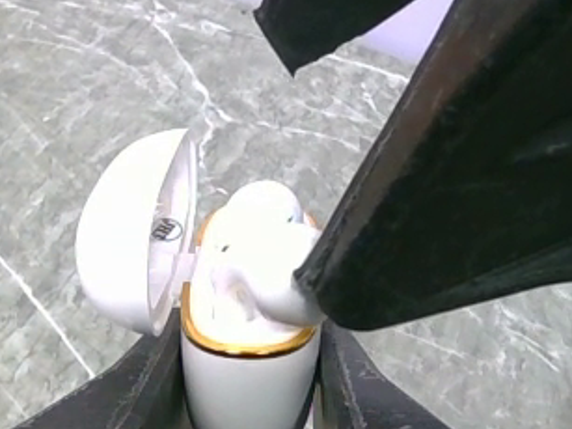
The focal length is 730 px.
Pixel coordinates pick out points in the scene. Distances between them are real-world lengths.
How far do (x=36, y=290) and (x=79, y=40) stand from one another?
293mm

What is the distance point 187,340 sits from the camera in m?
0.113

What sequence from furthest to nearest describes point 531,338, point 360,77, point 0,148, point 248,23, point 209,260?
point 248,23 > point 360,77 > point 0,148 > point 531,338 > point 209,260

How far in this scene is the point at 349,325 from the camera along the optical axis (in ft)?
0.323

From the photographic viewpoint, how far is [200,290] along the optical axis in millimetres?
117

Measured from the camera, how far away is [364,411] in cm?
9.4

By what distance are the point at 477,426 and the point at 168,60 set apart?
40.7 cm

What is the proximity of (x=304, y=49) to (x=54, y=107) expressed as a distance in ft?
1.548

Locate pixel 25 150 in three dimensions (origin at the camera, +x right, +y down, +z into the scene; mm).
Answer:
(-190, -47, 535)

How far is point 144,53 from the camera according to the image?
65.1 centimetres

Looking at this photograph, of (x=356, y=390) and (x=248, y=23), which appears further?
(x=248, y=23)

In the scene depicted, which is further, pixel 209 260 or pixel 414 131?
pixel 209 260

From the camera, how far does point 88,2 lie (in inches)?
27.63

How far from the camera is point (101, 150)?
1.790 feet

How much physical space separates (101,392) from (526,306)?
426 millimetres

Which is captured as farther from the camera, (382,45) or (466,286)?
(382,45)

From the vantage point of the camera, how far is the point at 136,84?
2.010ft

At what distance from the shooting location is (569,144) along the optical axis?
0.074m

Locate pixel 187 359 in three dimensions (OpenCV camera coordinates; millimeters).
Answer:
(-16, 23, 114)

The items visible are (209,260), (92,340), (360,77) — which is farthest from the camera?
(360,77)

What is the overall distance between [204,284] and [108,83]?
52.3 cm

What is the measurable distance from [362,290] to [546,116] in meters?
0.032

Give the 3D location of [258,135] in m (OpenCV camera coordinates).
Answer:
(-0.022, -0.062, 0.582)
